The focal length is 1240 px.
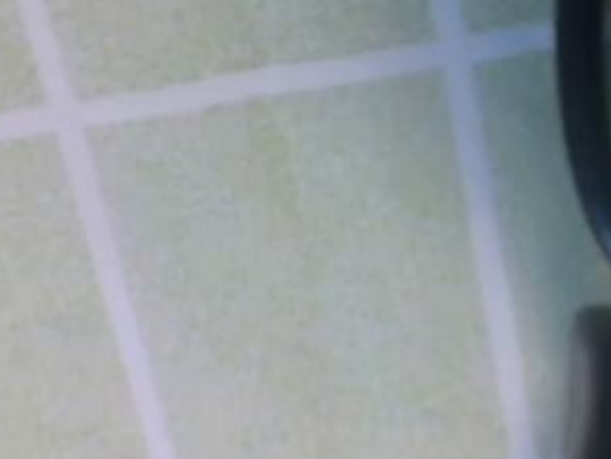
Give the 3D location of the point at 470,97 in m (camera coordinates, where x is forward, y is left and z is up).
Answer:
(0.129, -0.017, 0.014)

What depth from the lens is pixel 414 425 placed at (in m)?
0.144

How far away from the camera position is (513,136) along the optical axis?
0.428 ft

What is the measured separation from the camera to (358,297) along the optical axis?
0.455ft

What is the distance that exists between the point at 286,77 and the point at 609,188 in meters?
0.035

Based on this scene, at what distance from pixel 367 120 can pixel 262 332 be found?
28mm

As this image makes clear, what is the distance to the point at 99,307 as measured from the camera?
14.2cm

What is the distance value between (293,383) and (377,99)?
0.115 feet

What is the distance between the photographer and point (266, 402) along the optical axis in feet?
0.474

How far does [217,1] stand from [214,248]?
2.7 centimetres

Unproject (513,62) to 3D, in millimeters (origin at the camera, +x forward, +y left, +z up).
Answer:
(128, -21, 17)

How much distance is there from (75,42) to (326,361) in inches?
1.76

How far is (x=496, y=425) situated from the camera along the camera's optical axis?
14.3cm

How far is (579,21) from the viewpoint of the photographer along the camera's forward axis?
0.122m

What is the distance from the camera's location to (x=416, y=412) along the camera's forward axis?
0.143m

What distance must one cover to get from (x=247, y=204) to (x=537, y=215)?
0.031 m

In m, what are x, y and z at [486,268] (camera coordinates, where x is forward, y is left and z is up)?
(0.136, -0.020, -0.004)

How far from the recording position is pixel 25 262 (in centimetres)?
14.0
